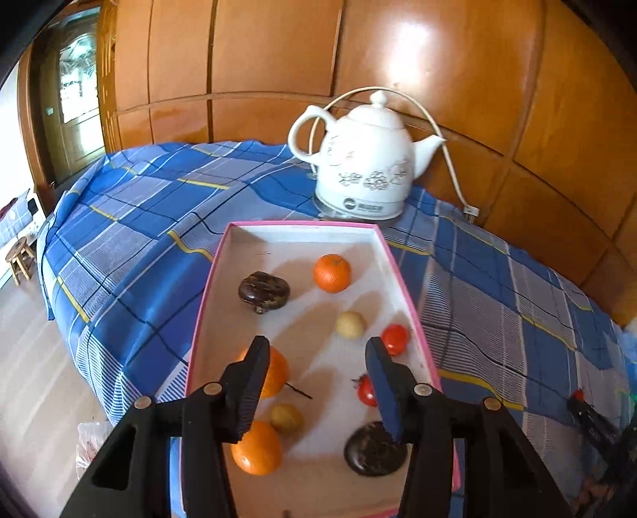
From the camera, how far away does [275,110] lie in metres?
0.492

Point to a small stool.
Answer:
(20, 259)

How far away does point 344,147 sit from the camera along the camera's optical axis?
29.4 cm

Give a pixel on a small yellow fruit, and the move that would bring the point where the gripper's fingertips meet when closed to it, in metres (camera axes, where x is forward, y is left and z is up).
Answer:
(350, 325), offset (0.076, -0.030, -0.006)

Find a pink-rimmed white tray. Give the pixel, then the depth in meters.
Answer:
[392,263], 0.257 meters

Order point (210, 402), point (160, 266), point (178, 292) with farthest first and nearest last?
point (160, 266) → point (178, 292) → point (210, 402)

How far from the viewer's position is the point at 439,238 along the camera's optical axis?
0.354m

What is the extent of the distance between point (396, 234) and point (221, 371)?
0.945 ft

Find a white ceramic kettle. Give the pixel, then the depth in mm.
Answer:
(368,163), 290 mm

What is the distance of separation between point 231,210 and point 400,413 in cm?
34.3

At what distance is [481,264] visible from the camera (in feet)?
1.082

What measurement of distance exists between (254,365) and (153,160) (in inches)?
26.22

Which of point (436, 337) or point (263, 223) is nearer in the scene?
point (436, 337)

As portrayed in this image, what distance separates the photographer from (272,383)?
0.156m

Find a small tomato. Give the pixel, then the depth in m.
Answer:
(395,339), 0.198 m

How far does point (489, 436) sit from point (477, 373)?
0.182 m

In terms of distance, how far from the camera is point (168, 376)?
0.173 metres

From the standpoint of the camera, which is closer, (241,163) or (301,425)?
(301,425)

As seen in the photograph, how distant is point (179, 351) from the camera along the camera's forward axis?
0.190 m

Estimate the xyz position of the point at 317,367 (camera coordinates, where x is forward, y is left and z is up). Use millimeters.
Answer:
(196, -1, -75)

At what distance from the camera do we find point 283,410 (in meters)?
0.150

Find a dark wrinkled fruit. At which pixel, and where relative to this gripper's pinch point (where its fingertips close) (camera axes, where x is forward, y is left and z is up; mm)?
[264,289], offset (84, 46, 25)

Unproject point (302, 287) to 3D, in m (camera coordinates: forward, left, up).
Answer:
(0.259, 0.014, -0.010)
